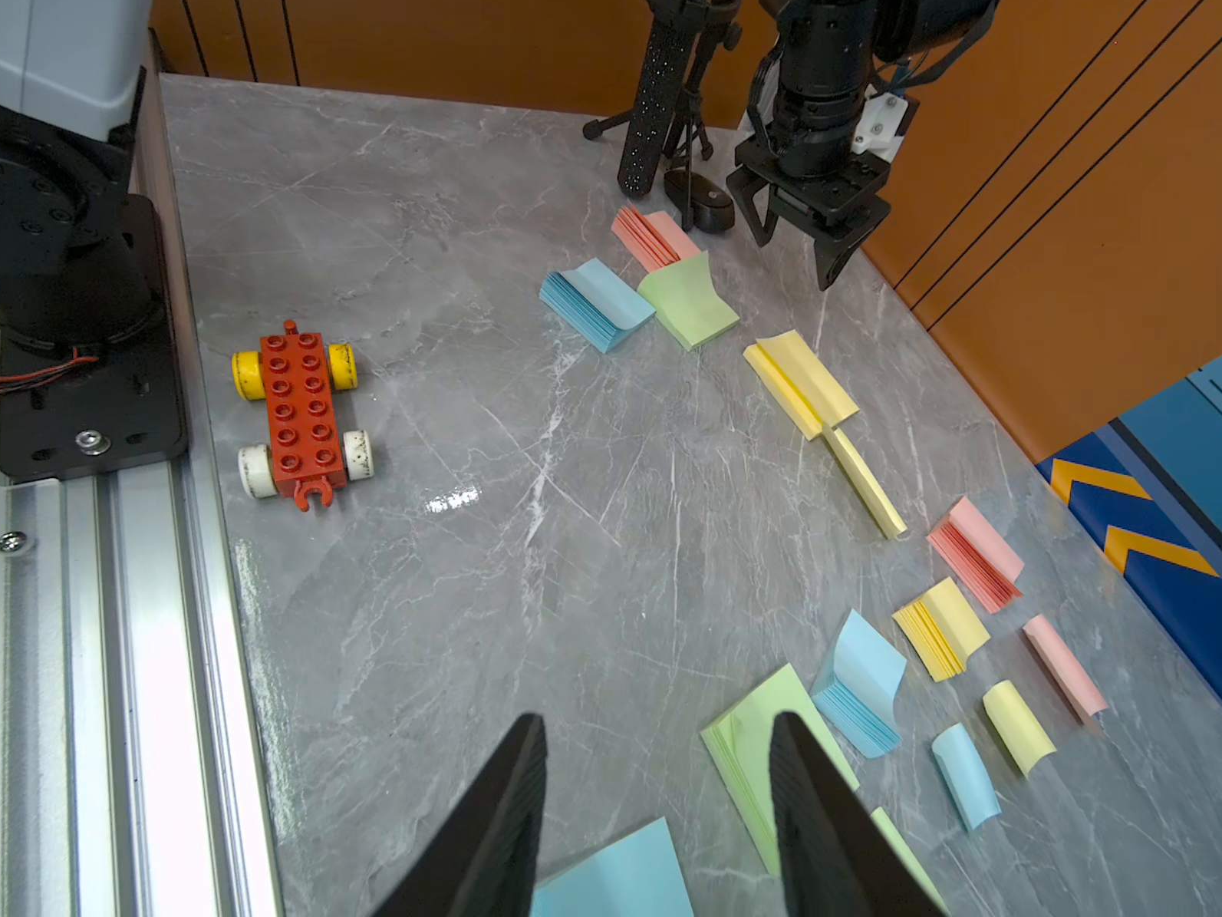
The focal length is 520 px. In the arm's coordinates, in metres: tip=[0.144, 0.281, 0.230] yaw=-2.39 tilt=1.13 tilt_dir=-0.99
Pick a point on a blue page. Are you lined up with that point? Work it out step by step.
Blue page: pixel (617, 874)
Spot straight below the gripper: (519, 810)
Gap right in the picture ≈ 0.050 m
Gap up in the picture ≈ -0.024 m
Picture right, in the arm's axes = (cos(yaw), sin(yaw)) = (cos(-2.39), sin(-2.39)) = (-0.731, -0.683)
Picture up, in the arm's axes = (-sin(yaw), cos(yaw)) = (0.683, -0.731)
Move = gap right * picture right + gap up * picture up = 0.050 * (-0.731, -0.683) + (-0.024) * (0.683, -0.731) = (-0.053, -0.017) m
New position = tip + move = (0.144, 0.281) + (-0.053, -0.017) = (0.091, 0.264) m
Length of the move = sqrt((-0.053)^2 + (-0.017)^2) = 0.056 m
Lined up (within 0.02 m)? 0.056 >= 0.02, so no
